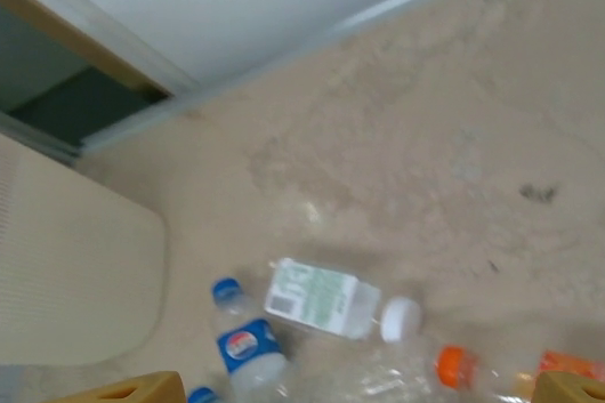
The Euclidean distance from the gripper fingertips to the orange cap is 0.250 meters.
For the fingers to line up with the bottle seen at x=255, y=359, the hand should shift 0.095 meters to the left.
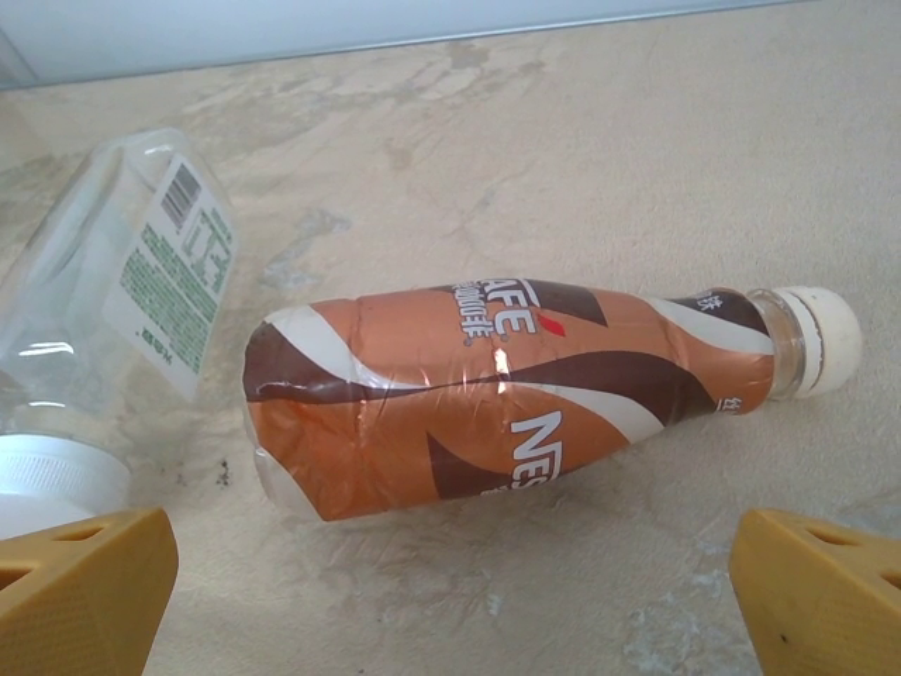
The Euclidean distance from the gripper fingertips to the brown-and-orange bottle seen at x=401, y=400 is 0.042 meters.
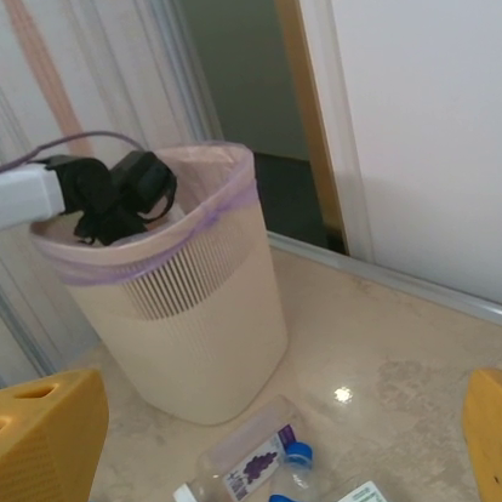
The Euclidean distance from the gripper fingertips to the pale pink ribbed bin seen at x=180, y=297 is 0.446 meters.
